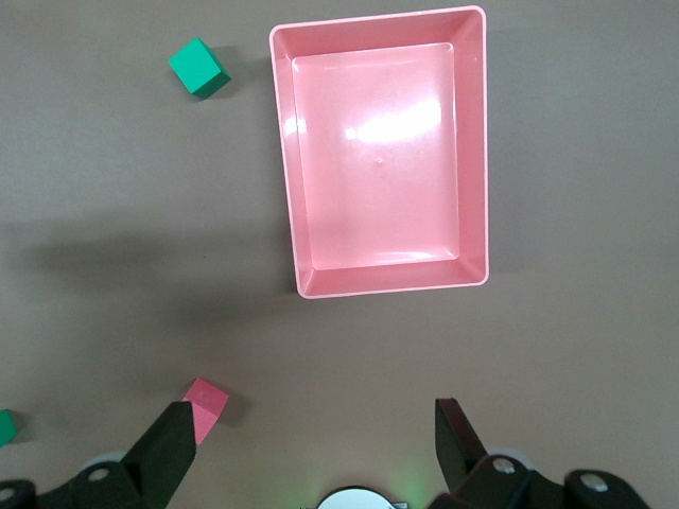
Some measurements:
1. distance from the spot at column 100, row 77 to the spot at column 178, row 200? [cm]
about 19.3 centimeters
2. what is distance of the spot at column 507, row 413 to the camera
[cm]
about 65.9 centimeters
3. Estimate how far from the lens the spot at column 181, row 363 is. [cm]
about 65.4 centimeters
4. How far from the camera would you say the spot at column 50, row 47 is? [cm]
about 55.0 centimeters
